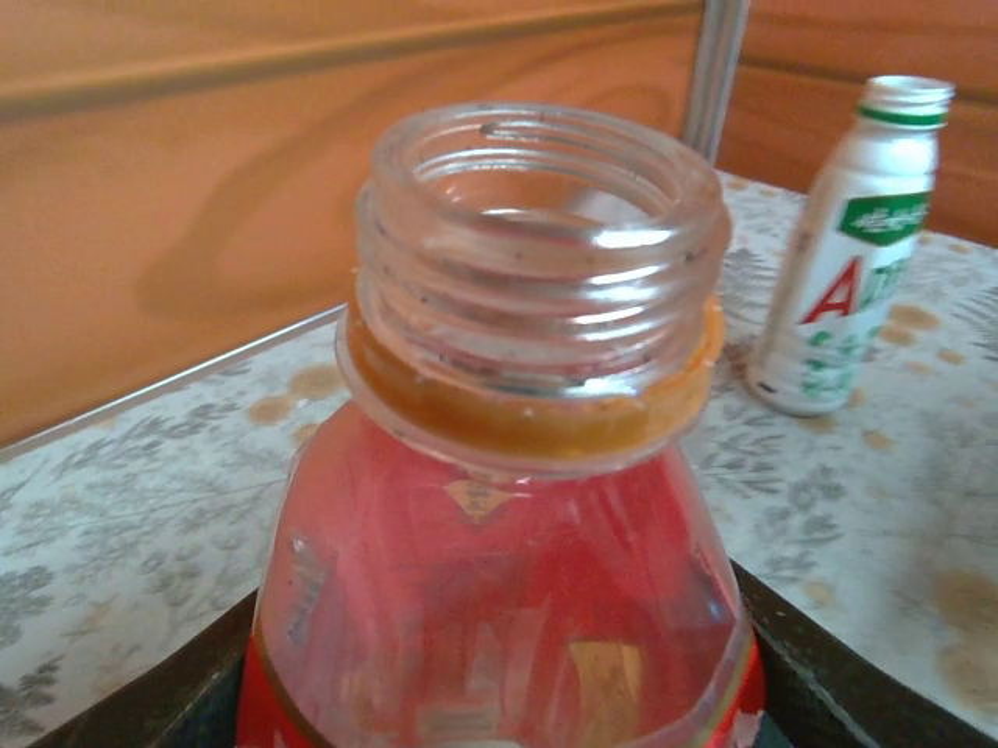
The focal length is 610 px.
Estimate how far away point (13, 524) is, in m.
0.326
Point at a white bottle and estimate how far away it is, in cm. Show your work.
Position in the image: (850, 248)
Endpoints: (785, 410), (917, 78)
Size in the image = √((917 - 785)² + (410 - 78)²) = 357 px
Physical size ≈ 19.8 cm
Distance from the camera = focal length · physical size / size in the image = 610 · 19.8 / 357 = 33.8 cm
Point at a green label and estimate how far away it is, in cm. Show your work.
Position in the image: (884, 218)
Endpoints: (840, 224), (923, 217)
Size in the image = √((923 - 840)² + (224 - 217)²) = 83 px
Physical size ≈ 4.3 cm
Distance from the camera = focal length · physical size / size in the image = 610 · 4.3 / 83 = 31.6 cm
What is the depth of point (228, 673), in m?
0.068
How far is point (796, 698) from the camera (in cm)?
6.7
